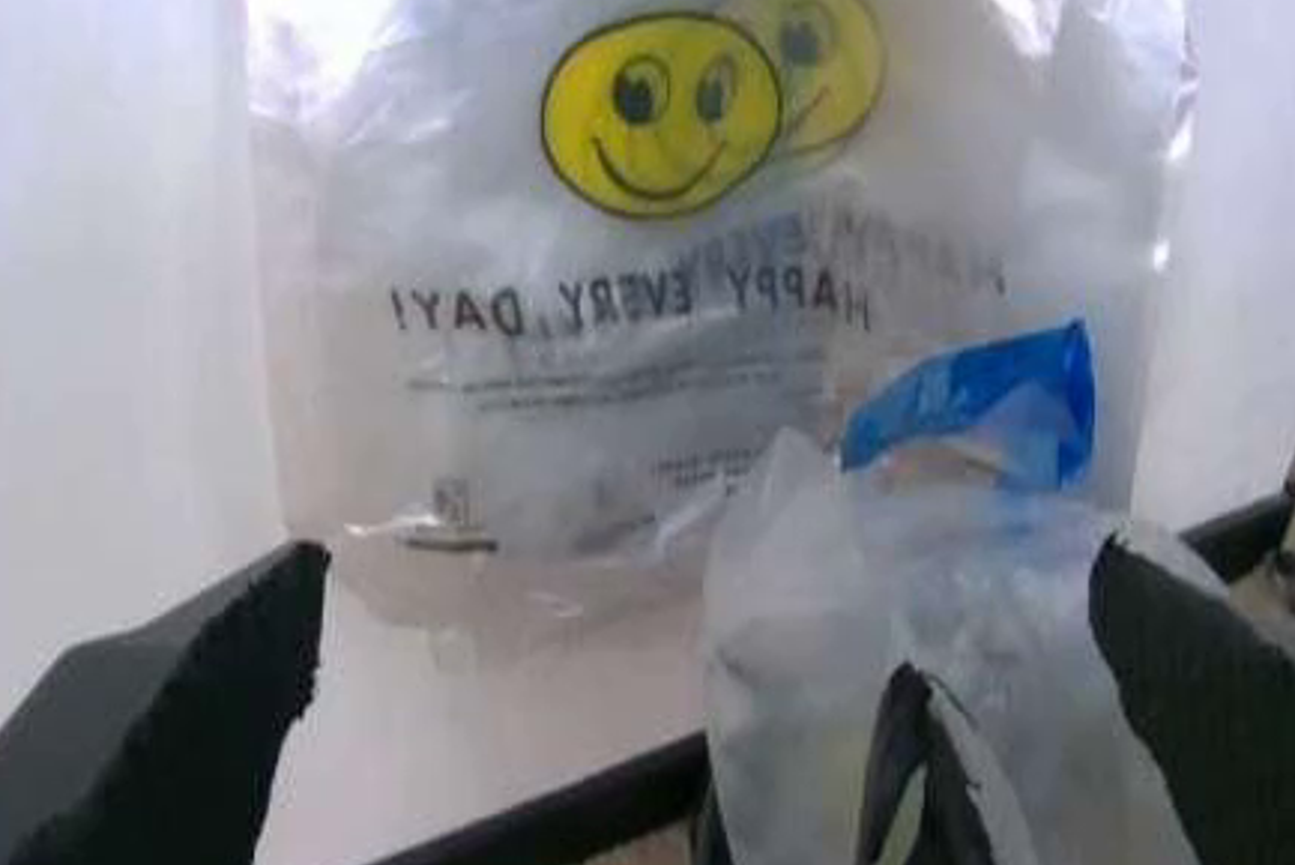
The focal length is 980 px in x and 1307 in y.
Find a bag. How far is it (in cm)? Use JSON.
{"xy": [653, 148], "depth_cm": 37.7}
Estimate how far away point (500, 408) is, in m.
0.388
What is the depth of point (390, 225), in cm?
35.1
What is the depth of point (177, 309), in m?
0.386
